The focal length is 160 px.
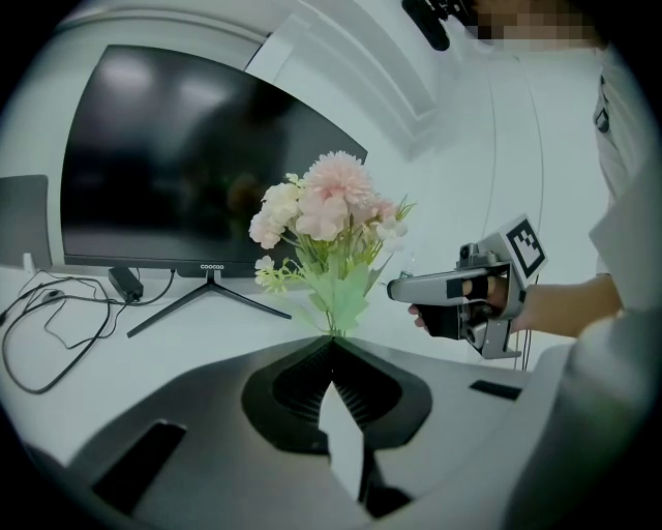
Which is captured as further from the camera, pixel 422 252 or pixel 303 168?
pixel 422 252

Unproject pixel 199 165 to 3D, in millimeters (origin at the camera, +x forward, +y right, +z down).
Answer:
(174, -206, -152)

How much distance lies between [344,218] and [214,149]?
0.245 m

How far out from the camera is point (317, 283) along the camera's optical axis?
0.143 metres

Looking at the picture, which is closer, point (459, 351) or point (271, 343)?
point (271, 343)

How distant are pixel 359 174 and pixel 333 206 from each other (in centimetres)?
3.4

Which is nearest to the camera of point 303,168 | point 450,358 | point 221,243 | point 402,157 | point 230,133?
point 230,133

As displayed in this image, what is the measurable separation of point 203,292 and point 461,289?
0.460 meters

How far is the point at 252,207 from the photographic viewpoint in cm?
26.3

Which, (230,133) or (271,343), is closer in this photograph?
(230,133)

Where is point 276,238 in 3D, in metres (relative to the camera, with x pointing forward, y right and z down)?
(0.158, -0.058, -0.026)

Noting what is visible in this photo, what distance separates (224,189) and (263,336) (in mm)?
276

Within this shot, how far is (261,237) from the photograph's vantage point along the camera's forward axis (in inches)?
6.09

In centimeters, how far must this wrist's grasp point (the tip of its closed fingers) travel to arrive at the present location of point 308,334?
24.3

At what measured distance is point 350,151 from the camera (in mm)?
341

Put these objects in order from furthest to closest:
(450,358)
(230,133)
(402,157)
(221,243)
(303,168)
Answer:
(402,157) → (450,358) → (303,168) → (221,243) → (230,133)

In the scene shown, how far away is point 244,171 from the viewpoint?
0.225 m

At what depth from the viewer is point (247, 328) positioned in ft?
0.907

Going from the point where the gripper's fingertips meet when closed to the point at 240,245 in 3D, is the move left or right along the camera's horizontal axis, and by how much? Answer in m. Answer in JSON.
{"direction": "left", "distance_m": 0.187}

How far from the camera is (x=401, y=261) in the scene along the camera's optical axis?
3.254 feet

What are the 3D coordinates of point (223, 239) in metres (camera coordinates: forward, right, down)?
(0.252, -0.199, -0.044)

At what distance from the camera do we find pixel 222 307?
0.981 feet

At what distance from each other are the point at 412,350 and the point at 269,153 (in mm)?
543

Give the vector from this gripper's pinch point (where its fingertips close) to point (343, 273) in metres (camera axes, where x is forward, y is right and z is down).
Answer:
(0.029, 0.003, -0.044)

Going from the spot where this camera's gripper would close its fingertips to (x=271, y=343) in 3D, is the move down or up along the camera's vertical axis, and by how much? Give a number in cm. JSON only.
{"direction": "down", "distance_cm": 9.8}

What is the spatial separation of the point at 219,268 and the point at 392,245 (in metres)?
0.305

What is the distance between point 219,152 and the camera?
18.5 cm
